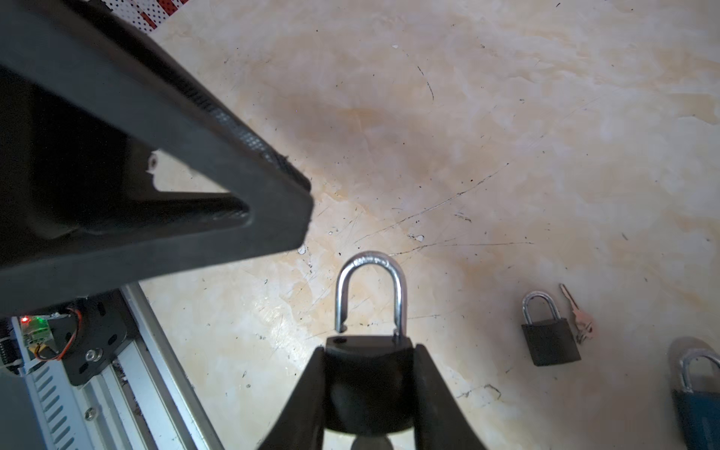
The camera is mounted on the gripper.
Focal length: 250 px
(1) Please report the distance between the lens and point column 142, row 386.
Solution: 242 mm
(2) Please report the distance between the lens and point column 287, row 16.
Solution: 348 mm
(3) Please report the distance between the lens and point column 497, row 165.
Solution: 246 mm
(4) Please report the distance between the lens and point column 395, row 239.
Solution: 243 mm
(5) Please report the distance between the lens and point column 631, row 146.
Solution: 231 mm
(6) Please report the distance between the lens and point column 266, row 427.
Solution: 218 mm
